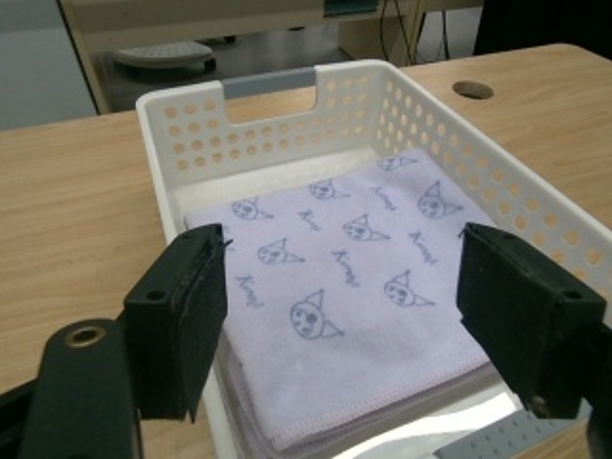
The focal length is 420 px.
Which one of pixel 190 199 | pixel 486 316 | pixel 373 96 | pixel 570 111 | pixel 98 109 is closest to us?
pixel 486 316

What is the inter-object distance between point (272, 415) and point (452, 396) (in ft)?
0.343

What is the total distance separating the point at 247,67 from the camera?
1838 mm

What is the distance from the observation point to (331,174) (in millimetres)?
368

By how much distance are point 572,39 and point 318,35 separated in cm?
130.0

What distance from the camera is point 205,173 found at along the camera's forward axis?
0.350m

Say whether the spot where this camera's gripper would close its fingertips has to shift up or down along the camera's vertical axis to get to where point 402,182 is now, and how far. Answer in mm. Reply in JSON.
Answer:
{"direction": "up", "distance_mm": 42}

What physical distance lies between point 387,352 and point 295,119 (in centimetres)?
21.7

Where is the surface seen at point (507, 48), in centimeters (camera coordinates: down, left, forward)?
(-59.6, -66.5, 136.9)

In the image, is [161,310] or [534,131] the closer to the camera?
[161,310]

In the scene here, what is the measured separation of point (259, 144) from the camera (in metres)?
0.356

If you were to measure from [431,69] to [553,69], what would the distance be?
0.545ft

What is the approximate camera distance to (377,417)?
0.671ft

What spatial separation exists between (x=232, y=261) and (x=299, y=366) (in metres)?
0.076

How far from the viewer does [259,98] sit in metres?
0.474

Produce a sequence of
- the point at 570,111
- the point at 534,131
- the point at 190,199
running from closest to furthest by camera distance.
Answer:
the point at 190,199 → the point at 534,131 → the point at 570,111

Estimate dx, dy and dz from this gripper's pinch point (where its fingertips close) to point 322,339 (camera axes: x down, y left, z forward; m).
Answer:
(0.050, 0.000, 0.104)

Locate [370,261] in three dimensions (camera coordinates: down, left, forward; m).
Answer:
(0.019, -0.039, 0.255)

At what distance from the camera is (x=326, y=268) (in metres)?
0.247

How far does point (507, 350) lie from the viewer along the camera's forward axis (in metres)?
0.083

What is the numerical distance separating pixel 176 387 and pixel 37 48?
136.0 centimetres

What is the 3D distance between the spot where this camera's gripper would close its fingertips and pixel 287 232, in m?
0.163

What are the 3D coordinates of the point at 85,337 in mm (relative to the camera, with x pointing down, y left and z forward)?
(17, 35, 66)

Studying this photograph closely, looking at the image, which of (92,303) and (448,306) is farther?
(92,303)

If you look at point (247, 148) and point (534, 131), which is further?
point (534, 131)

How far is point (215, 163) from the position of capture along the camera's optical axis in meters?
0.350

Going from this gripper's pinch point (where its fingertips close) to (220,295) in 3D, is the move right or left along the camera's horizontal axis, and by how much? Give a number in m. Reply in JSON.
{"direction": "left", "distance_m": 0.028}
